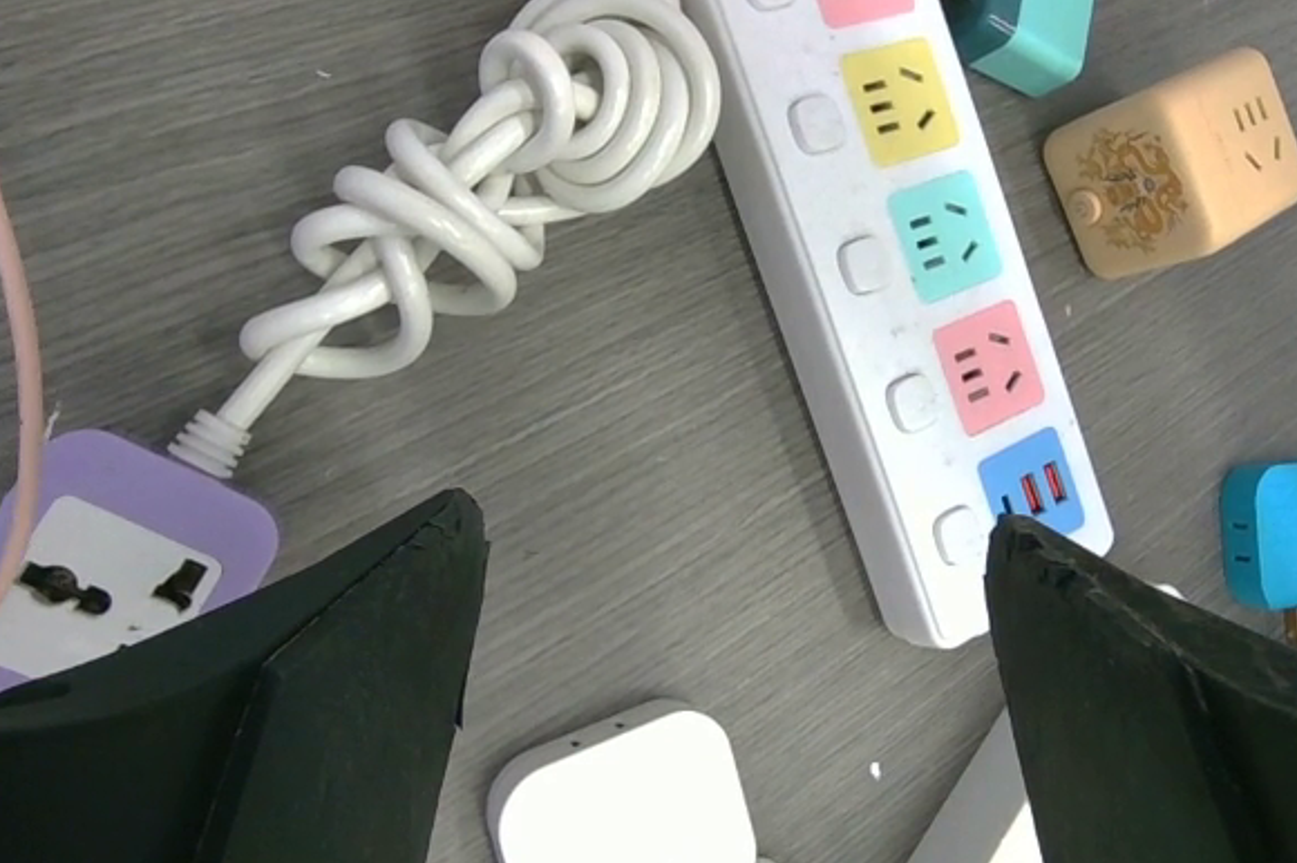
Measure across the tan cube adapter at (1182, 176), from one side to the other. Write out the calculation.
Real size ≈ 5.5 cm
Opposite edges: (1145, 91), (1215, 251)
Size in pixels = sqrt((1215 - 1145)^2 + (251 - 91)^2) = 175 px
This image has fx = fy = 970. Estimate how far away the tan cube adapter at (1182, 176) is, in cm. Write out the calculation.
Distance from the camera = focal length * real size / size in pixels = 970 * 5.5 / 175 = 30.5 cm
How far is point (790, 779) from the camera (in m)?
0.289
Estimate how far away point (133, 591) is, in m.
0.194
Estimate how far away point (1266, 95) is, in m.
0.318
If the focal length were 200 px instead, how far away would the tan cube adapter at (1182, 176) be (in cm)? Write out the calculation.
Distance from the camera = focal length * real size / size in pixels = 200 * 5.5 / 175 = 6.3 cm
